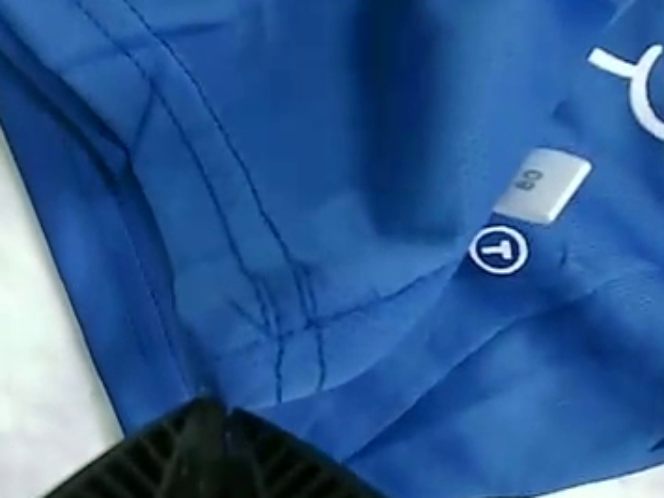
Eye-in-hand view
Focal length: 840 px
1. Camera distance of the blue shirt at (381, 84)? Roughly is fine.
Roughly 18 cm from the viewpoint.
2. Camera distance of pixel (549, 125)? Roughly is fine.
Roughly 19 cm from the viewpoint.
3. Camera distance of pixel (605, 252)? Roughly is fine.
Roughly 20 cm from the viewpoint.
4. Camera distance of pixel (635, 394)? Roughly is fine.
Roughly 21 cm from the viewpoint.
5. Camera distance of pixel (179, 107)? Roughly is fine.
Roughly 18 cm from the viewpoint.
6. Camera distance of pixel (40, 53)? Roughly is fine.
Roughly 18 cm from the viewpoint.
